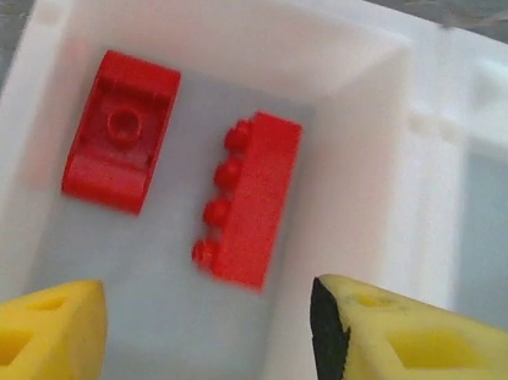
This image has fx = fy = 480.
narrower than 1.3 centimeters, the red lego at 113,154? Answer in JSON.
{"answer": false}

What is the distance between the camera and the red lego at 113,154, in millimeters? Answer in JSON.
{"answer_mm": 181}

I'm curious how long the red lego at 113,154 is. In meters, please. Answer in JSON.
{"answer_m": 0.057}

